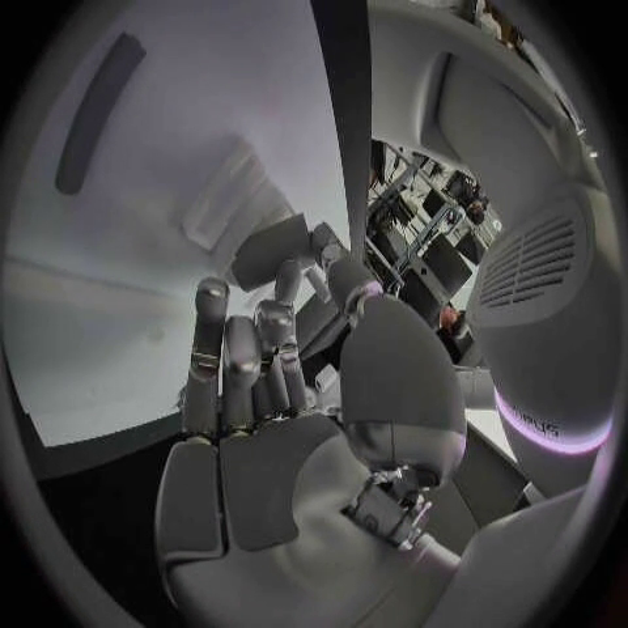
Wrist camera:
[request] How far off is pixel 296,140 from whoever took this picture, in mm?
[reply] Roughly 98mm.
[request] From where this photo was taken, how far away is pixel 162,223, in mm?
[reply] Roughly 73mm.
[request] whether pixel 221,156 is farther from the viewer than pixel 433,191
Answer yes or no.
[reply] No.
